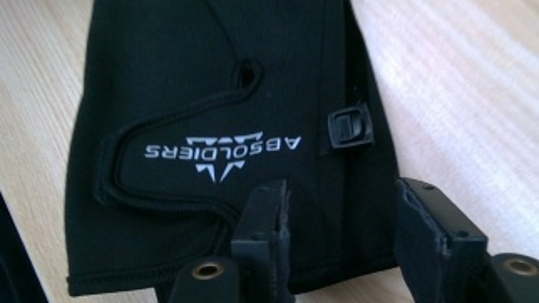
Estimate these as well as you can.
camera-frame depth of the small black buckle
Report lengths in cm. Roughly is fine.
11
